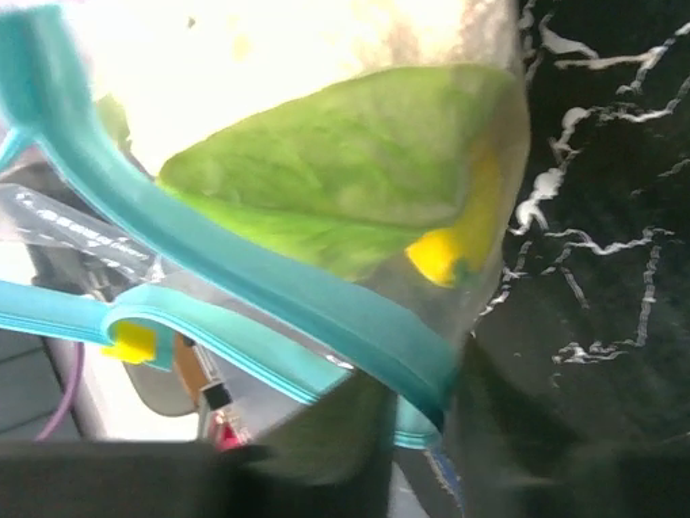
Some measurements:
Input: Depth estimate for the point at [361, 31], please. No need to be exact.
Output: 11 cm
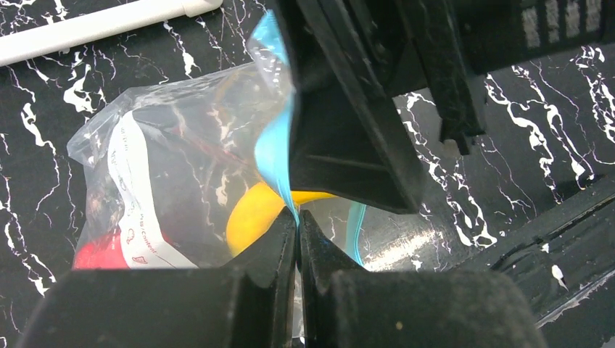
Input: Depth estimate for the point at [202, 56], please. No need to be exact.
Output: 36 cm
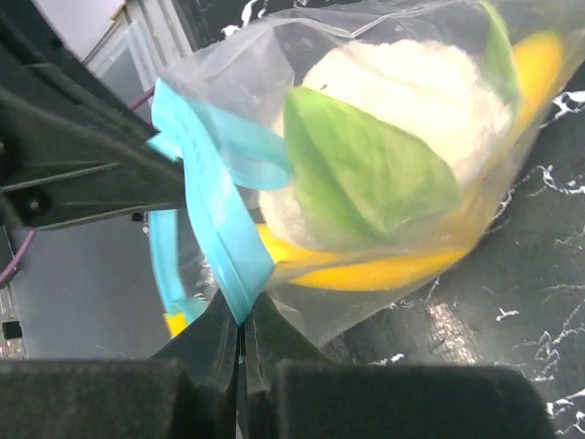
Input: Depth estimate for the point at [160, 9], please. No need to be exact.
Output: 57 cm
